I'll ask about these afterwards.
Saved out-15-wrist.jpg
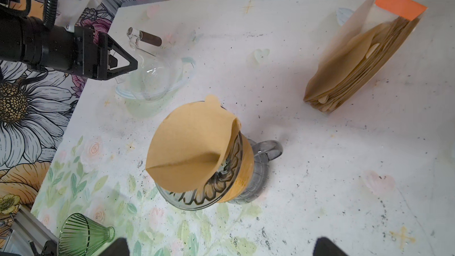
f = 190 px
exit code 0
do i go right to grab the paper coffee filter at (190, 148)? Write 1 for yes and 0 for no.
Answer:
0
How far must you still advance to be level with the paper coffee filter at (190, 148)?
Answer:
Estimated 15 centimetres.
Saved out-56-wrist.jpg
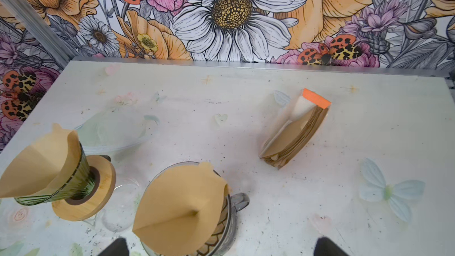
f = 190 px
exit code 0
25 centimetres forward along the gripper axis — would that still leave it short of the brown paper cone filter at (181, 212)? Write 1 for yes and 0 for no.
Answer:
0
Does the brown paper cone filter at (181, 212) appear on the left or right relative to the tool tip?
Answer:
left
